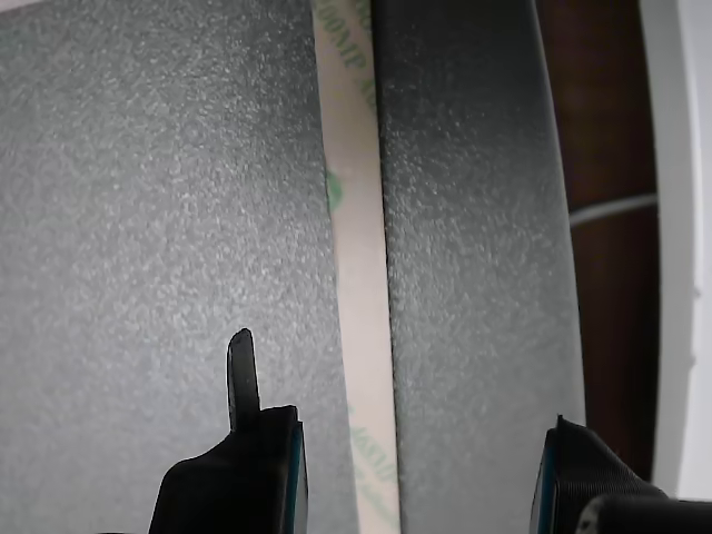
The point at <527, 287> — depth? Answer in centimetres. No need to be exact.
The point at <527, 287> sits about 17 centimetres away.
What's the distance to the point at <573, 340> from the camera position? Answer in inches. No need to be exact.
Maybe 7 inches.
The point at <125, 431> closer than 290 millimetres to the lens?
yes
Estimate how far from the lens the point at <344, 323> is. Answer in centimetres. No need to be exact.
17 centimetres.
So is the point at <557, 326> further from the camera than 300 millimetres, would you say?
no
